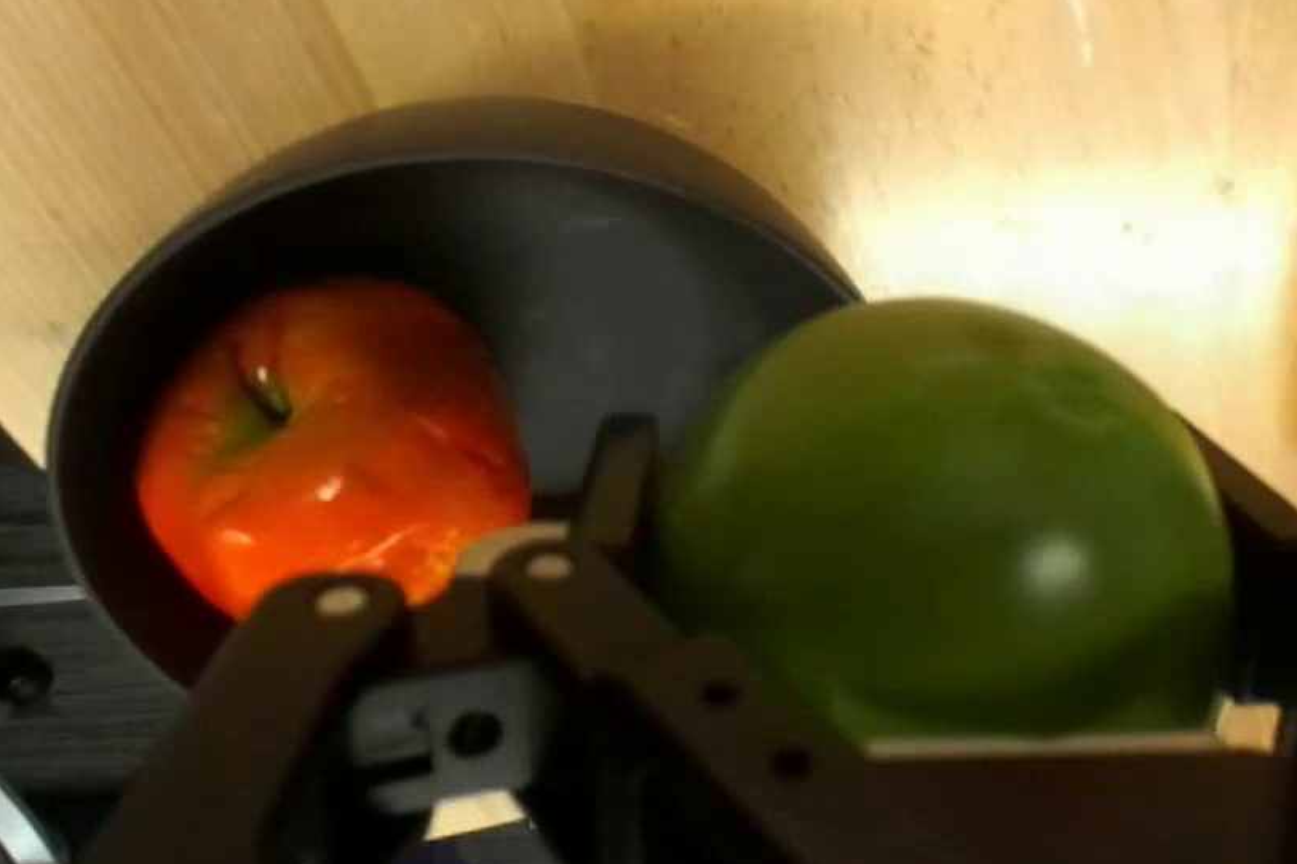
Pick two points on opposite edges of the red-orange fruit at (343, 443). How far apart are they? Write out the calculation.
Real span ~ 7.3 cm
Edges: (134, 466), (514, 426)
Span in pixels = sqrt((514 - 134)**2 + (466 - 426)**2) = 382 px
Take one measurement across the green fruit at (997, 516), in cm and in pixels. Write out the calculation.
Real span ~ 6.3 cm
Edges: (657, 530), (1220, 507)
Span in pixels = sqrt((1220 - 657)**2 + (530 - 507)**2) = 563 px
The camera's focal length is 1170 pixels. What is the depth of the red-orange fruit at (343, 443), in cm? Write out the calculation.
Depth = focal length * real span / span in pixels = 1170 * 7.3 / 382 = 22.4 cm
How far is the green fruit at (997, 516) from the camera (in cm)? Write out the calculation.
Depth = focal length * real span / span in pixels = 1170 * 6.3 / 563 = 13.1 cm
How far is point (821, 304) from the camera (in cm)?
24.2
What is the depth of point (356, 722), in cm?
10.3
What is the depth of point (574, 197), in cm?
24.8
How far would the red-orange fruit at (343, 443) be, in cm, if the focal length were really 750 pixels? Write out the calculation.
Depth = focal length * real span / span in pixels = 750 * 7.3 / 382 = 14.3 cm
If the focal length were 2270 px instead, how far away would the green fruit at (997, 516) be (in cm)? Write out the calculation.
Depth = focal length * real span / span in pixels = 2270 * 6.3 / 563 = 25.4 cm
